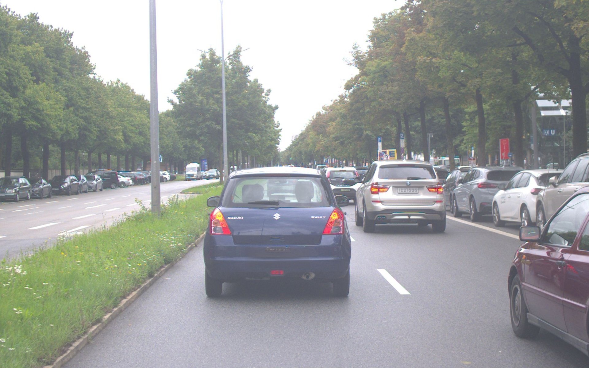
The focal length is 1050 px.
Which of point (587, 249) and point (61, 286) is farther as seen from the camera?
point (61, 286)

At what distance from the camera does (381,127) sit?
75697 millimetres

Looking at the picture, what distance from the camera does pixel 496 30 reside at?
2937 cm

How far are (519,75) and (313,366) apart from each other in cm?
2915

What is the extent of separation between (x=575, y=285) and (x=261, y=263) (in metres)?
4.06

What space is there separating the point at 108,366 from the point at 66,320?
669 mm

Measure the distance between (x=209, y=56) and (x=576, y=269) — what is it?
67.3 metres

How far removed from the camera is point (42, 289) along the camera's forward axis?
32.9 feet

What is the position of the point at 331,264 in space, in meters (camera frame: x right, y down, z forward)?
(0.42, 0.89, 11.14)

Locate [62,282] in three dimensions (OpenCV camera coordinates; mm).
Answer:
(-2315, 1023, 10574)

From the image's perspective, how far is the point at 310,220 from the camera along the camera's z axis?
439 inches

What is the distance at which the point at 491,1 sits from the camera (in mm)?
26412

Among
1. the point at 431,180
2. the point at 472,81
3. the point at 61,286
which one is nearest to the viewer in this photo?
the point at 61,286

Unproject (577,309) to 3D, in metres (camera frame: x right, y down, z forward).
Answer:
(2.04, 0.92, 7.53)

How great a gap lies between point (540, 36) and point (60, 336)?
24.0 meters

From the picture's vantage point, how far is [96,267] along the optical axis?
12440 millimetres

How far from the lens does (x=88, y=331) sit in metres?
8.85

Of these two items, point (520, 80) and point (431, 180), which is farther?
point (520, 80)

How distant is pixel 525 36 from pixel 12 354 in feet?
82.2

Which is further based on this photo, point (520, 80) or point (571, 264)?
point (520, 80)

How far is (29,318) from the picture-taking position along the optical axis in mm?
7983

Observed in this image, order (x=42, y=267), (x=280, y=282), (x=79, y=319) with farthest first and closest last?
1. (x=42, y=267)
2. (x=280, y=282)
3. (x=79, y=319)

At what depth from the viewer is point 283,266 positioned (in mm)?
11100
